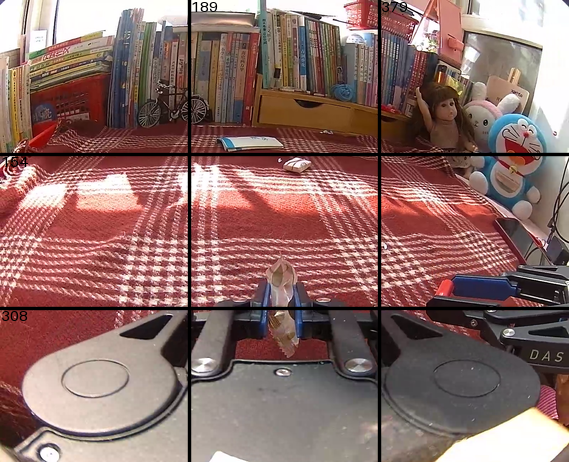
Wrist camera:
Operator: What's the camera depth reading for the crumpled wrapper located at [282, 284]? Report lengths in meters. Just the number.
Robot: 0.134
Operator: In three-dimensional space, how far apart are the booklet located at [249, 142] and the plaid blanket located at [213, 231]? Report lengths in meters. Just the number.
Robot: 0.252
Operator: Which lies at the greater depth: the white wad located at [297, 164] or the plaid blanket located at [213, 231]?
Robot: white wad
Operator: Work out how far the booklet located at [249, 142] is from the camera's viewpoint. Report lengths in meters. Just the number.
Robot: 0.457
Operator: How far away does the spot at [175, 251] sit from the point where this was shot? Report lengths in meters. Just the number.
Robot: 0.225
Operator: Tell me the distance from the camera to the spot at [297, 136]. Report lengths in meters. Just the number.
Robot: 0.558
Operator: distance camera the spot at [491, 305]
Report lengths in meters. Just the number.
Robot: 0.115
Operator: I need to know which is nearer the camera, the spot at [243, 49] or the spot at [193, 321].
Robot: spot at [193, 321]
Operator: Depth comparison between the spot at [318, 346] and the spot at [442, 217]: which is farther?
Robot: spot at [442, 217]
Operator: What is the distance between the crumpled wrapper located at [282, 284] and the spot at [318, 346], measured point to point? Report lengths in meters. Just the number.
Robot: 0.071
